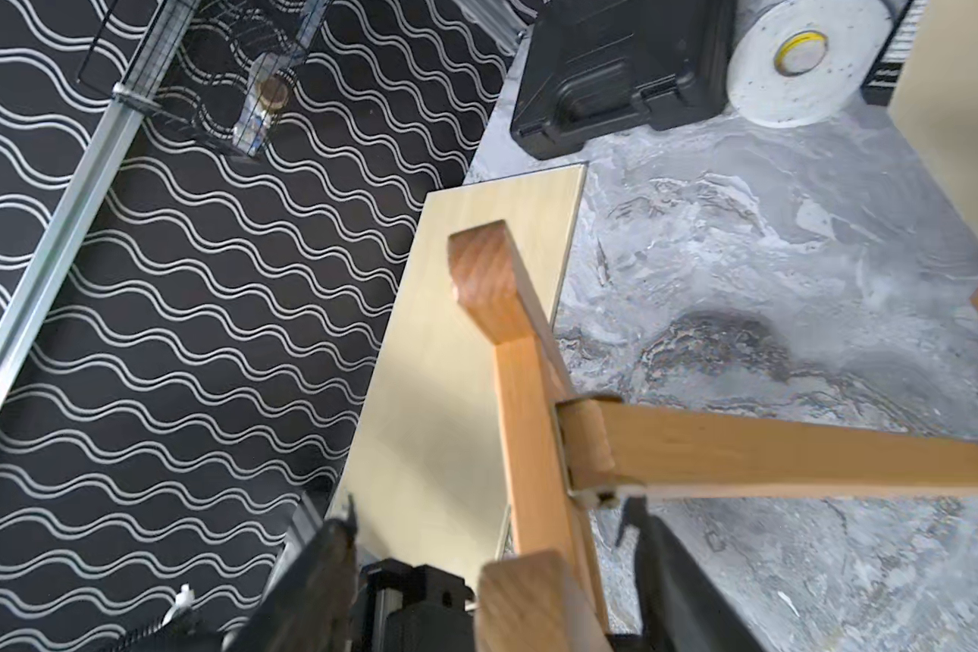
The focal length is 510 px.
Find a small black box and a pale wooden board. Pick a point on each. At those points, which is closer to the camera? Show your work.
Small black box: at (631, 38), depth ≈ 50.6 cm
Pale wooden board: at (423, 478), depth ≈ 57.8 cm
Compare the depths: 50.6 < 57.8
Answer: small black box
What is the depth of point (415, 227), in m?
0.774
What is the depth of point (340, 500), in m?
0.668
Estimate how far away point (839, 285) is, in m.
0.362
